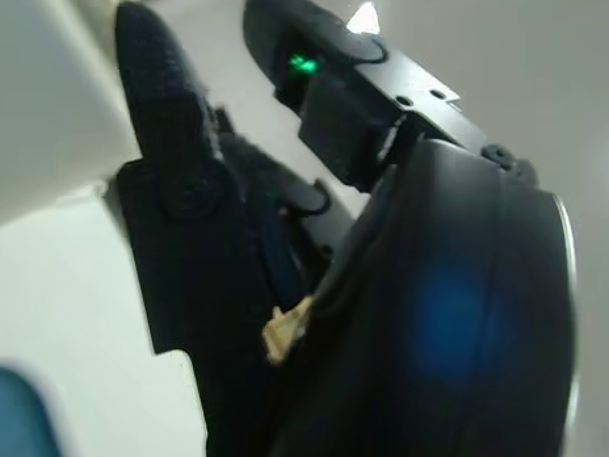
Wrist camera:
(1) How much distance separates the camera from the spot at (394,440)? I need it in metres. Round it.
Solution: 0.05
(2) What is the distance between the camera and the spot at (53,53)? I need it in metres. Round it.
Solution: 0.13
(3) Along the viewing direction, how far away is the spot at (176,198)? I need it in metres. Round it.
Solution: 0.07
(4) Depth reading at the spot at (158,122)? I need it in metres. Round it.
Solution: 0.08
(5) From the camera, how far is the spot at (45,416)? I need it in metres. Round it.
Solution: 0.26
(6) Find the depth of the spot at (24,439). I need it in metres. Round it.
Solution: 0.23
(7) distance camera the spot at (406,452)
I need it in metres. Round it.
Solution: 0.05
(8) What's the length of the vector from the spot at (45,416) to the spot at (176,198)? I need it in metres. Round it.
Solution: 0.27
